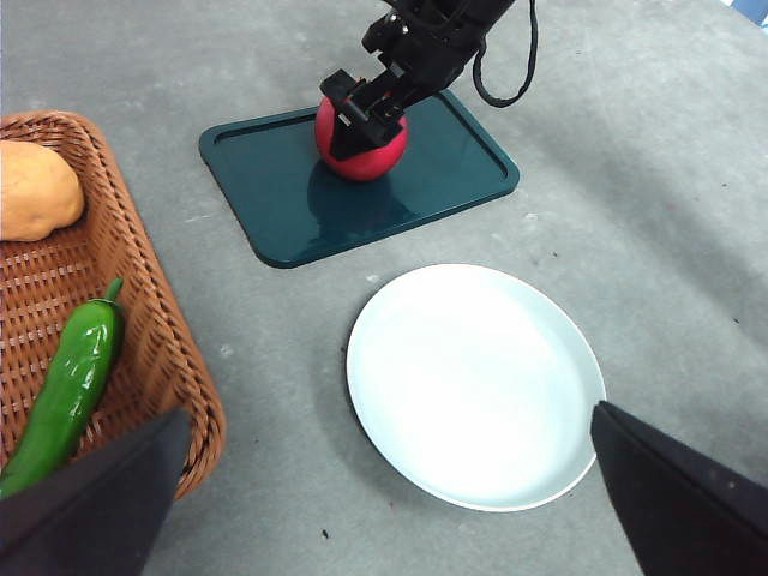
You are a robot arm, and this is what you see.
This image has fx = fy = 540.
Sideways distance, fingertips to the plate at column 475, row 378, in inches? 2.3 right
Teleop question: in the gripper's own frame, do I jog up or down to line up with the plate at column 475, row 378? down
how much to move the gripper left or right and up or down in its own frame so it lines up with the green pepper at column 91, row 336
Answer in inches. 6.9 left / 2.6 down
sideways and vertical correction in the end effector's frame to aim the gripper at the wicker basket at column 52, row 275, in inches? 9.1 left / 2.0 down
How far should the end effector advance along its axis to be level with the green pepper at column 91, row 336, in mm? 184
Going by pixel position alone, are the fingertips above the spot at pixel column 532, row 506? yes
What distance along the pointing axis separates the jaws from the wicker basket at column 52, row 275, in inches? 9.7
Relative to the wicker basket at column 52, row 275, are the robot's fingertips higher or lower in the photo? lower
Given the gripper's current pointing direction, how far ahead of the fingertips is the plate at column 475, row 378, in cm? 24.2
